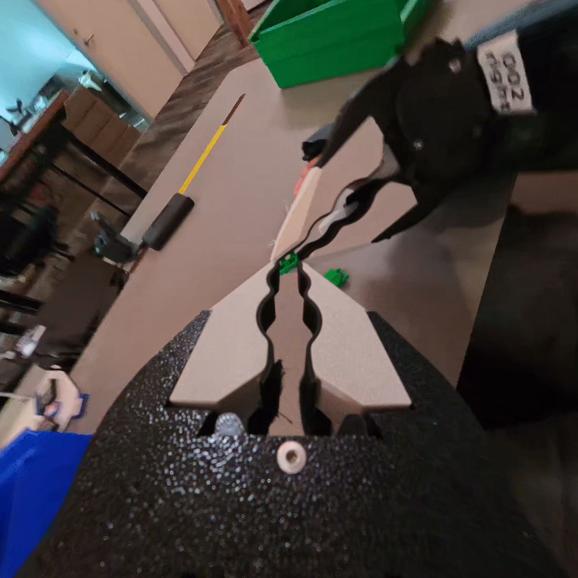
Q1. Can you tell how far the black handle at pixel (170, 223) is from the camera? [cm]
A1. about 49.6cm

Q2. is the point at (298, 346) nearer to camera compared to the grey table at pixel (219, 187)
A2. yes

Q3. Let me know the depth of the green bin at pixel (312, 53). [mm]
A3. about 437mm

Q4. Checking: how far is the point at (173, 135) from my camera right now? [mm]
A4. about 2842mm

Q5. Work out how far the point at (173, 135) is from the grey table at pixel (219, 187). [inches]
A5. about 121.2in

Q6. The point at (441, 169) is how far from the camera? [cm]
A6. about 15.5cm

